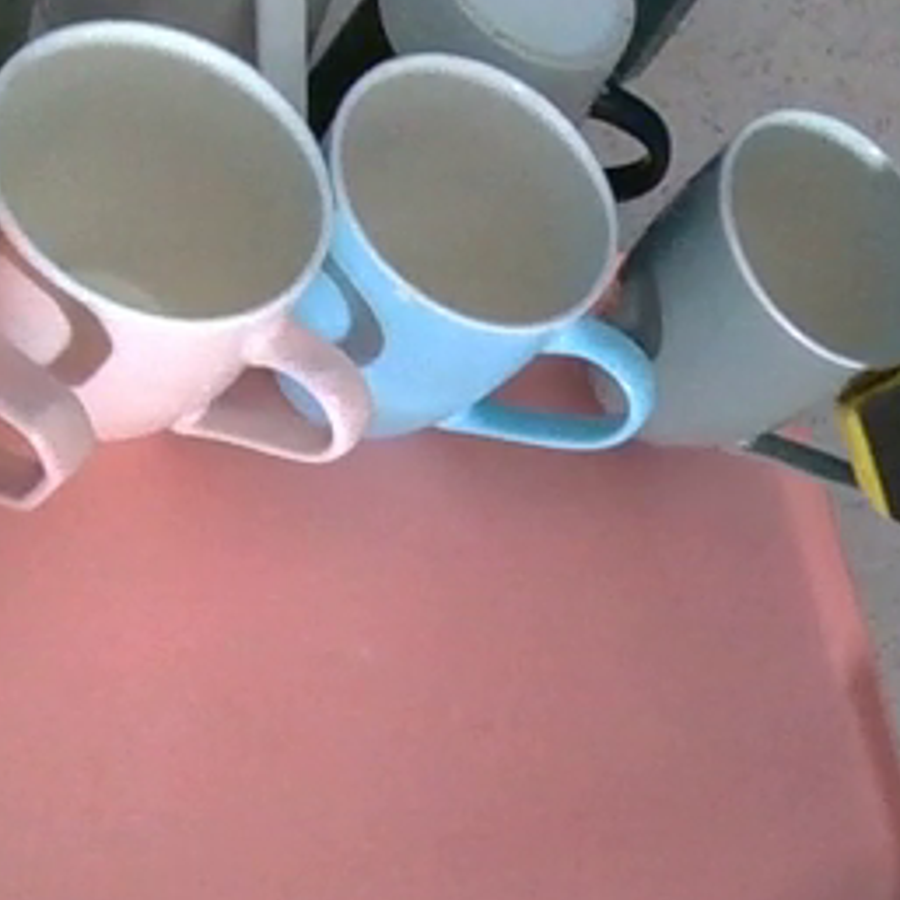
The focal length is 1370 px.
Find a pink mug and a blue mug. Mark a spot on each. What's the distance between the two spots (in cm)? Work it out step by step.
Pink mug: pixel (162, 183), depth ~ 34.9 cm
Blue mug: pixel (471, 253), depth ~ 38.3 cm
Difference in the image plane ~ 7.6 cm
Depth difference = 38.3 - 34.9 = 3.4 cm
Straight-line distance = sqrt(difference in the image plane**2 + depth difference**2) = sqrt(7.6**2 + 3.4**2) = 8.3 cm
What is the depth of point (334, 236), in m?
0.34
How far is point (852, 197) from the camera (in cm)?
39.4
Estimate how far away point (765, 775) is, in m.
0.48
